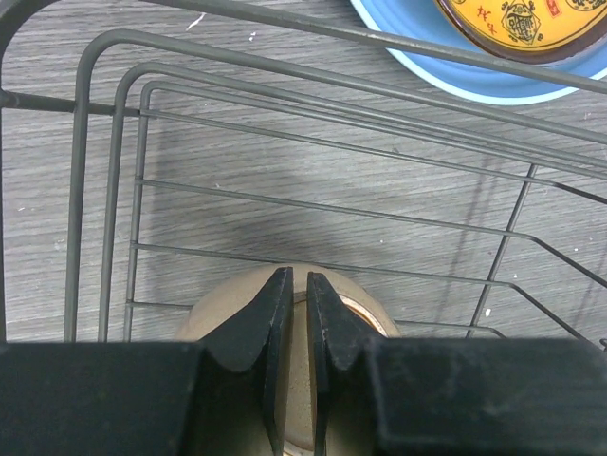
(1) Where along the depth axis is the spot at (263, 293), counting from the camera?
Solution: 115 millimetres
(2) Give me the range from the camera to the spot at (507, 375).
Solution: 32 millimetres
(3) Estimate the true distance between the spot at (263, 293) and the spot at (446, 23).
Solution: 145 millimetres
